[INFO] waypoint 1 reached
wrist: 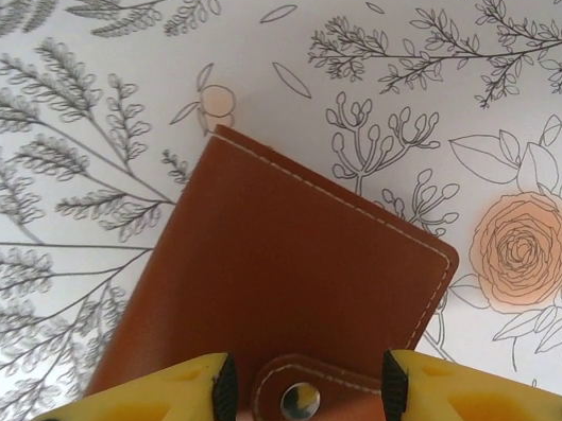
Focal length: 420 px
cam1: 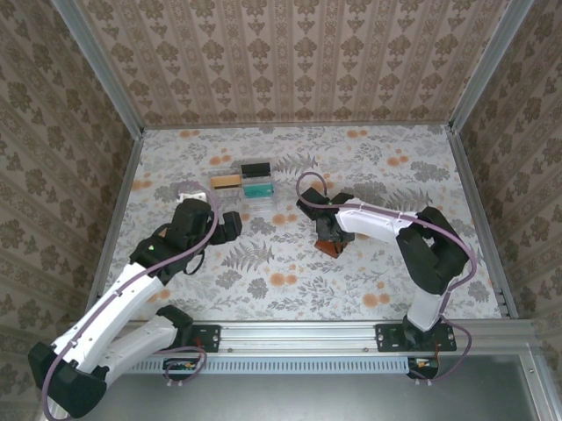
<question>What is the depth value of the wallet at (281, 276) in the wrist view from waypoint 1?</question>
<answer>99 millimeters</answer>
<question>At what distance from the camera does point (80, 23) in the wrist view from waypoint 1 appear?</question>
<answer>110 millimeters</answer>
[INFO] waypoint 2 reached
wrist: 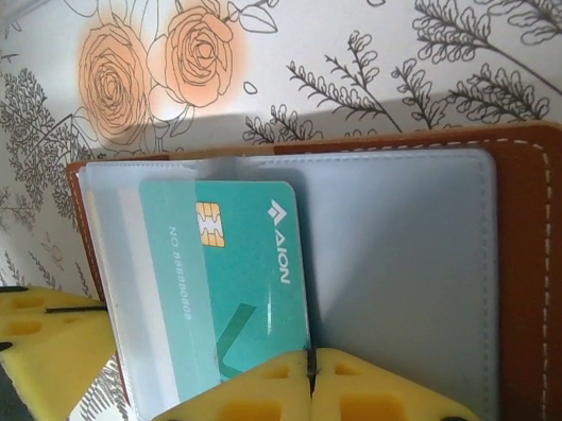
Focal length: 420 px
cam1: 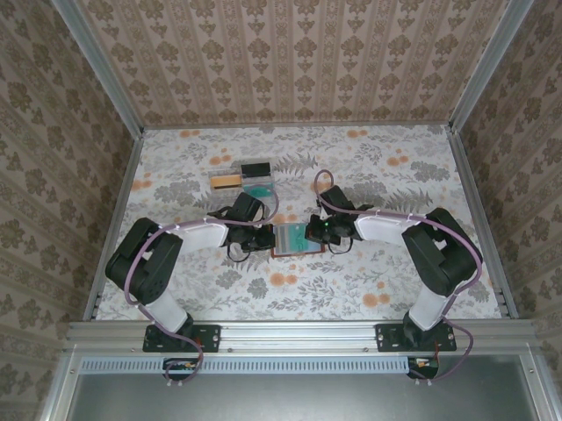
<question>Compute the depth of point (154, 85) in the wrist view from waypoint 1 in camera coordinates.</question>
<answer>114 millimeters</answer>
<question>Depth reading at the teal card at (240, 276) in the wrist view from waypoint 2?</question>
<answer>99 millimeters</answer>
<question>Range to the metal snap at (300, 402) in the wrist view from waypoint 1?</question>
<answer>100 millimeters</answer>
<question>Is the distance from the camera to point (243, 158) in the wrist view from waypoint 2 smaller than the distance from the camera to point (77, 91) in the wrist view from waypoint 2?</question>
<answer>Yes</answer>
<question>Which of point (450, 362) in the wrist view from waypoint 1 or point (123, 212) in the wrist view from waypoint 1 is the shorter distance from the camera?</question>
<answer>Point (450, 362) in the wrist view from waypoint 1</answer>
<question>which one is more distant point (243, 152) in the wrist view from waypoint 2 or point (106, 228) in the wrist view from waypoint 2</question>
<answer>Point (106, 228) in the wrist view from waypoint 2</answer>
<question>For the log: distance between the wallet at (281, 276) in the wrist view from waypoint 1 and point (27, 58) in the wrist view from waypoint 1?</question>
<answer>86 millimeters</answer>
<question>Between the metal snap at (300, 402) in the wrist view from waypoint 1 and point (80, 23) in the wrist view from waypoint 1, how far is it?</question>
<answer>111 millimeters</answer>
